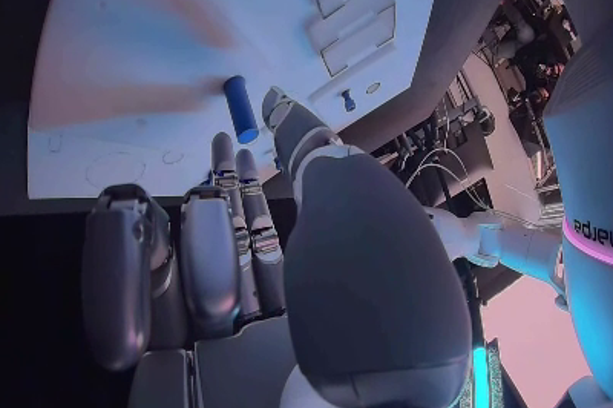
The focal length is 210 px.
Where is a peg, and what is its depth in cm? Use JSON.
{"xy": [239, 106], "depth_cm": 13.2}
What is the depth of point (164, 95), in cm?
12.7
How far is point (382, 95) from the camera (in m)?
0.306
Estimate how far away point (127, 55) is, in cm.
8.5
